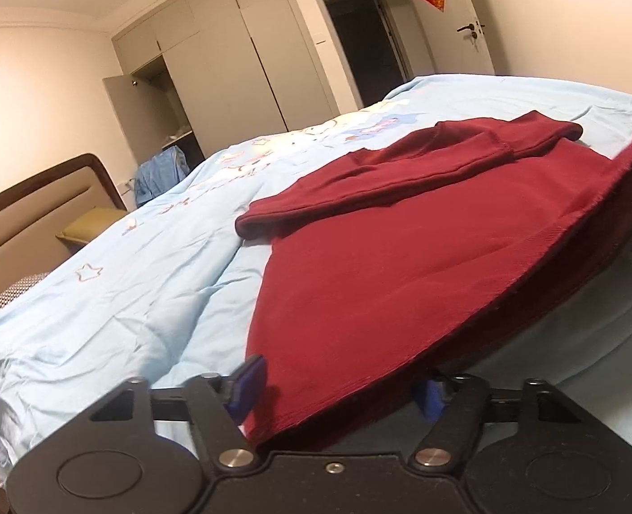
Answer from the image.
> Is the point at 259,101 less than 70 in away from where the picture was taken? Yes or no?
No.
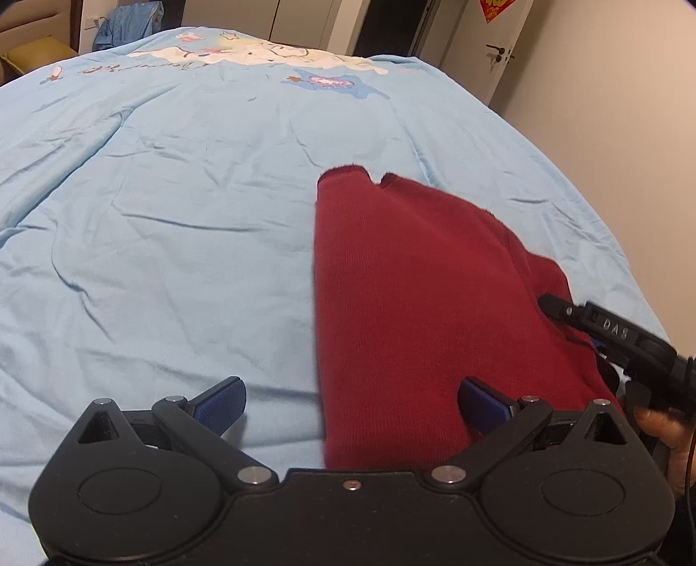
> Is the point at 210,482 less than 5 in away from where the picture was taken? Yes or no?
Yes.
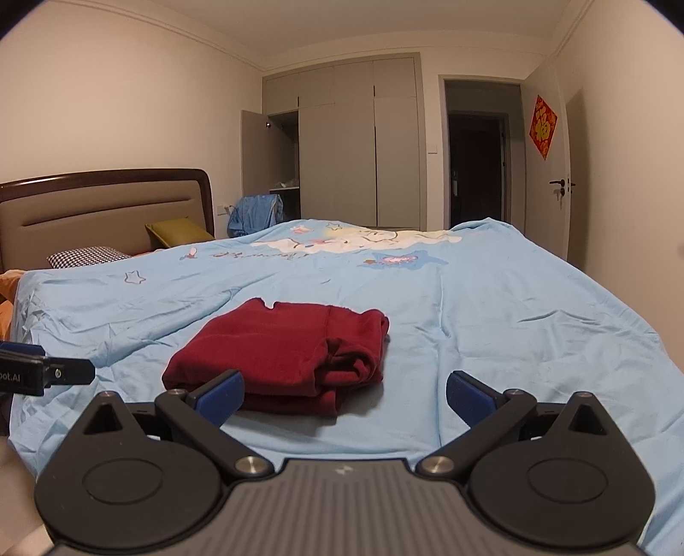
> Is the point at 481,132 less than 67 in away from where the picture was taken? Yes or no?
No.
